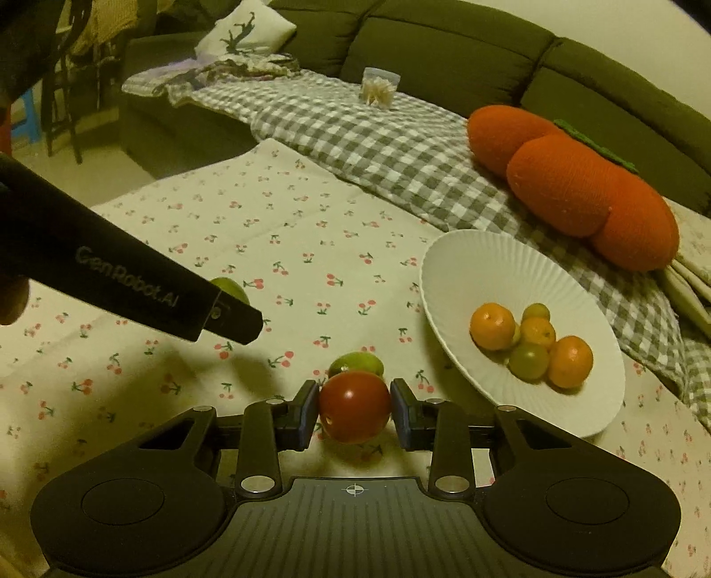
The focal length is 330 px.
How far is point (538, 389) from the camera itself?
226 mm

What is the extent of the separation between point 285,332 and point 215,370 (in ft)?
0.192

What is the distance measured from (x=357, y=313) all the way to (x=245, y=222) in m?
0.157

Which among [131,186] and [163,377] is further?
[131,186]

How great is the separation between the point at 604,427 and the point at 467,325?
138 mm

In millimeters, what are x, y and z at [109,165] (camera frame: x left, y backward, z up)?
(1057, -1028, 609)

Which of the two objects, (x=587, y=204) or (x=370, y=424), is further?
(x=587, y=204)

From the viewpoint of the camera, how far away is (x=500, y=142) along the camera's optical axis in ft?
1.103

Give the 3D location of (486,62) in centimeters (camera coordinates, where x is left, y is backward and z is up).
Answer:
(-35.1, -67.0, 66.6)

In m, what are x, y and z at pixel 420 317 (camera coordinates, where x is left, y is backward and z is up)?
(-0.051, -0.267, -0.008)

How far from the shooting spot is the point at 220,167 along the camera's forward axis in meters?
0.400

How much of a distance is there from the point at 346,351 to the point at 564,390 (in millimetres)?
179

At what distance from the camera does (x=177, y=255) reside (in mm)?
266

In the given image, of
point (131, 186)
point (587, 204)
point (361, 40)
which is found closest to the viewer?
point (587, 204)

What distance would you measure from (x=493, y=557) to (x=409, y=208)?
14.97 inches

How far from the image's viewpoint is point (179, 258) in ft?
0.868

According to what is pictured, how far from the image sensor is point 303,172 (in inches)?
16.67

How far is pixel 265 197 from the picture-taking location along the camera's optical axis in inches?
14.17

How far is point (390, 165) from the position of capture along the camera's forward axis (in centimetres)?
39.5

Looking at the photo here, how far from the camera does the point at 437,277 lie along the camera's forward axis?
0.257 meters

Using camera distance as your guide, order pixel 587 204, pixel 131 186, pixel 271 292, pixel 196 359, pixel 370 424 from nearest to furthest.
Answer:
1. pixel 370 424
2. pixel 196 359
3. pixel 271 292
4. pixel 587 204
5. pixel 131 186

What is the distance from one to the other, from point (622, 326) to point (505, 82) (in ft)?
2.402

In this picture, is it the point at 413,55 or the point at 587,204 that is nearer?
the point at 587,204
